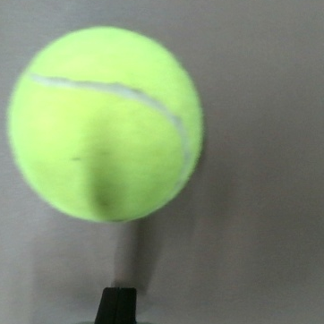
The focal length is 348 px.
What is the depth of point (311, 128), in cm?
15.1
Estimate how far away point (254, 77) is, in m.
0.149
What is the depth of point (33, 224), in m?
0.157
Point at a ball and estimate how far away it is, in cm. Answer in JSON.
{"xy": [106, 123], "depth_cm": 9.8}
